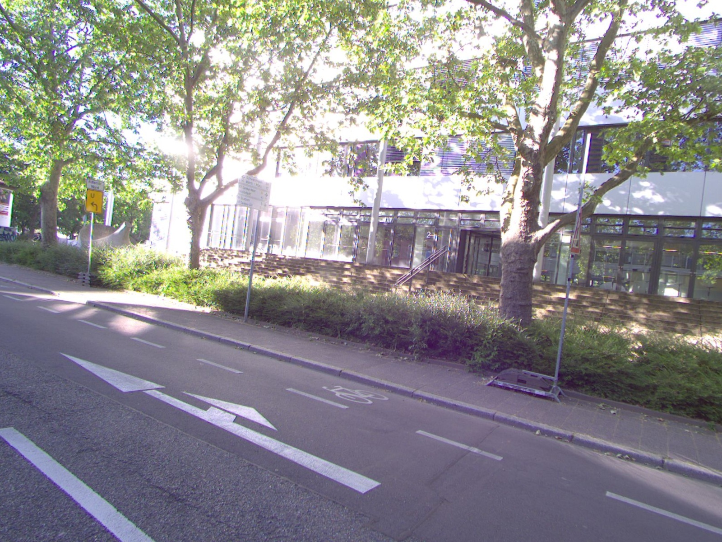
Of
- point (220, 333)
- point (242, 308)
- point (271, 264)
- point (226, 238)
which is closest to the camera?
point (220, 333)

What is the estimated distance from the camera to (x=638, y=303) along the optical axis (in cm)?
1363

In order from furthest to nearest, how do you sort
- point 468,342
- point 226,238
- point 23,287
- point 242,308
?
point 226,238 > point 23,287 > point 242,308 > point 468,342

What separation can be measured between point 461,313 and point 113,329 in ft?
23.0

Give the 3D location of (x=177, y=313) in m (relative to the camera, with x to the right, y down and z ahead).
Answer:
(-4.81, 1.07, 11.88)

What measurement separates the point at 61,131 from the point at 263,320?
13362mm

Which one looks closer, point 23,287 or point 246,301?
point 246,301

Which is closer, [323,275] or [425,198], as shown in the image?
[323,275]

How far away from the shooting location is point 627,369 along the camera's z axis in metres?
7.18

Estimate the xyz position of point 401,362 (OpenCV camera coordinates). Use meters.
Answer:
(0.79, 1.71, 8.62)

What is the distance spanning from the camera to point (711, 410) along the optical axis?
625 centimetres

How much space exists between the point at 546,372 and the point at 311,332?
5323 mm

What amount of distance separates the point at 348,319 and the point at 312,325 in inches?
41.1

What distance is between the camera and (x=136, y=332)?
899cm

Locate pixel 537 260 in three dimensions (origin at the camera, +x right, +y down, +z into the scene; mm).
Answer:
(3447, -196, 8570)

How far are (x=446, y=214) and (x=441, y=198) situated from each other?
12.5 feet

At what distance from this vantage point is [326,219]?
27.2 metres

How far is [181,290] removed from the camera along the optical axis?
13.2 metres

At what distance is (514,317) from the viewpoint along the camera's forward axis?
8.44 m

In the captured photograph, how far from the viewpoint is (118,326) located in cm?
943

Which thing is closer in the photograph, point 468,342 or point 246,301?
point 468,342

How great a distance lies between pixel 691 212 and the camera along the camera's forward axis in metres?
16.9

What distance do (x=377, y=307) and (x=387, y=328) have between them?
0.65 meters
